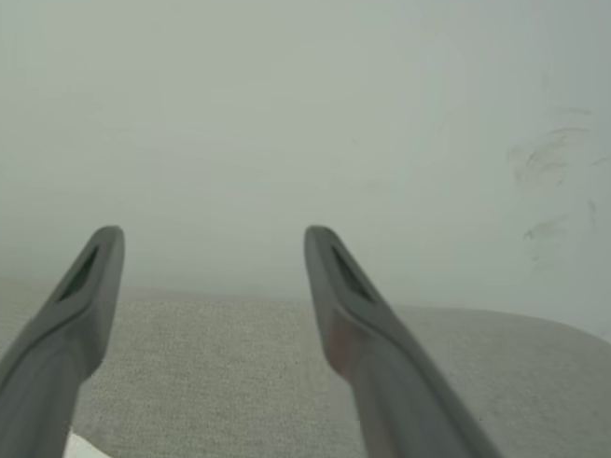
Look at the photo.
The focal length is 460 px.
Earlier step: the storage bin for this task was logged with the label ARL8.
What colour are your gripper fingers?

They are grey.

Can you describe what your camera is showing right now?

My two grey gripper fingers are open in front of a grey fabric surface, with a pale, plain wall behind it. The wall has some dark smudges on the right, and a small piece of something white shows at the bottom left.

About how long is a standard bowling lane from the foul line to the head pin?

It is about 18.3 metres, or 60 feet.

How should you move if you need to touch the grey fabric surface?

Come down slowly and press lightly, so the fingertips don't snag or drag the fabric.

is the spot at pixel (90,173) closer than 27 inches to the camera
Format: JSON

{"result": true}

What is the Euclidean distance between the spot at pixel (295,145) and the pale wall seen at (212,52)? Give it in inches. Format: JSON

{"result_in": 5.7}

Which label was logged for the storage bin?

The storage bin was logged with the label ARL8.

